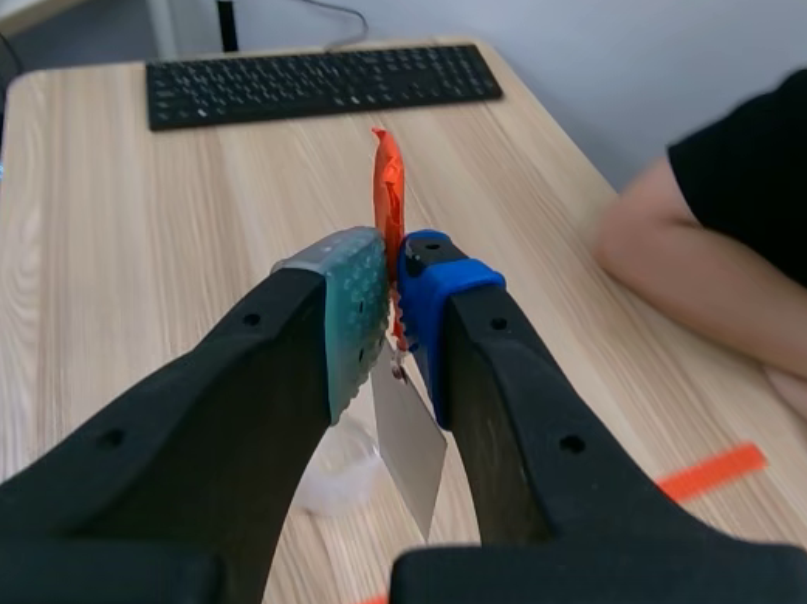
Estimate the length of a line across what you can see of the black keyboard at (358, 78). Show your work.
Real span ≈ 41.1 cm
Opposite edges: (148, 97), (486, 67)
Span in the image = sqrt((486 - 148)^2 + (97 - 67)^2) = 339 px
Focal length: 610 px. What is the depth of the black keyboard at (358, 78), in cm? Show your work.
Distance from the camera = focal length * real span / span in the image = 610 * 41.1 / 339 = 74.0 cm
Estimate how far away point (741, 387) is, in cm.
51.7
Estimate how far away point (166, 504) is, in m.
0.064
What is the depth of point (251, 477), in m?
0.082
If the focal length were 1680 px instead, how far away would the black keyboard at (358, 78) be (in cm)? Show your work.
Distance from the camera = focal length * real span / span in the image = 1680 * 41.1 / 339 = 203.7 cm
